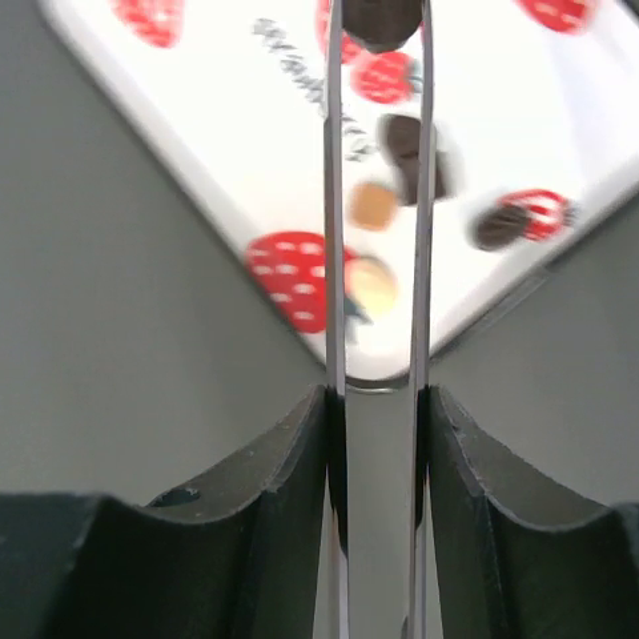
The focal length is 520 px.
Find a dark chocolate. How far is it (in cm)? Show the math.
Location: (501, 225)
Endpoints: (475, 243), (525, 209)
Span in the image = sqrt((525 - 475)**2 + (243 - 209)**2) = 60 px
Real span ~ 3.4 cm
Depth = focal length * real span / span in the image = 520 * 3.4 / 60 = 29.5 cm
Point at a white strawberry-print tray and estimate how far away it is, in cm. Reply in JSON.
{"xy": [566, 109], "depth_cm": 29.7}
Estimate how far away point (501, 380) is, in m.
0.314
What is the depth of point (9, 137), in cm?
34.6
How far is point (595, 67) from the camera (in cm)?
29.4
